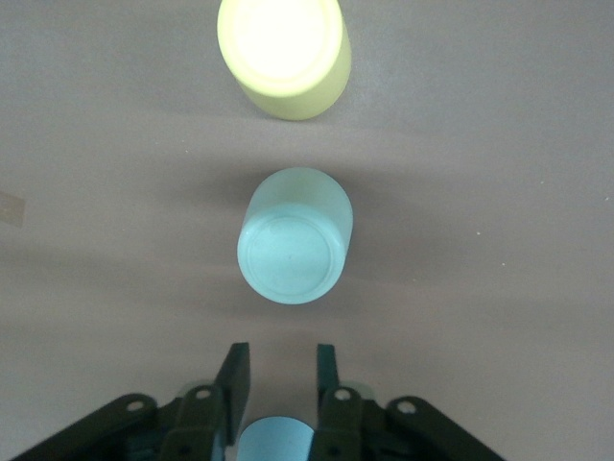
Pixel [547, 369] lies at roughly 298 mm from the camera.
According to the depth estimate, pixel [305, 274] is 195 mm from the camera.
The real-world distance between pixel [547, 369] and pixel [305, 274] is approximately 238 mm.
